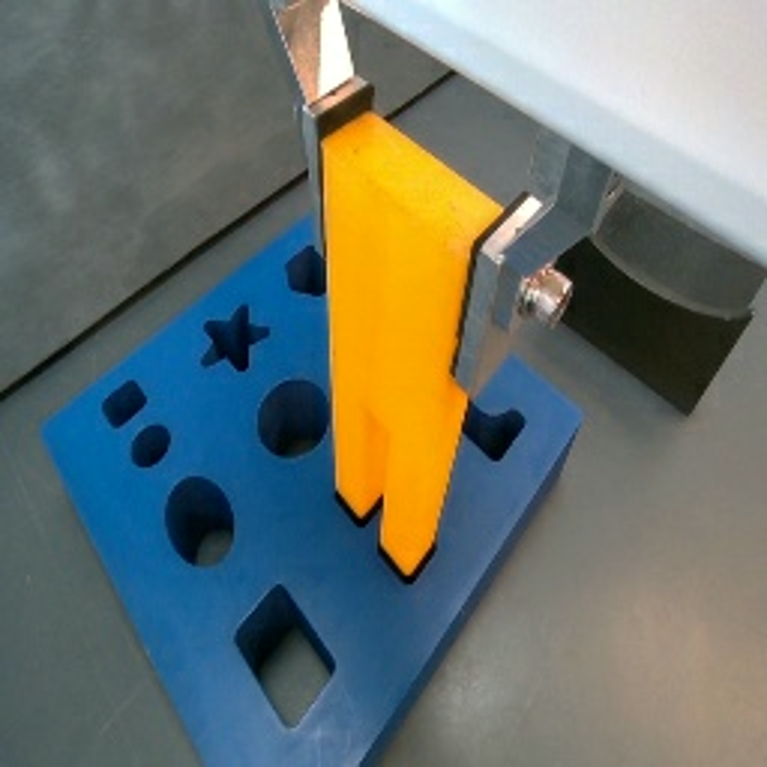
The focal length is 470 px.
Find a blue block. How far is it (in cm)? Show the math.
Location: (217, 429)
Opposite edges: (94, 386), (457, 625)
Span in the image = √((457 − 94)² + (625 − 386)²) = 435 px
Actual span ≈ 23.8 cm
Distance from the camera = focal length × actual span ÷ span in the image = 470 × 23.8 ÷ 435 = 25.7 cm
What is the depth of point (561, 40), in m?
0.068
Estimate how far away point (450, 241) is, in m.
0.113
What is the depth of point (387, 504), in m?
0.203
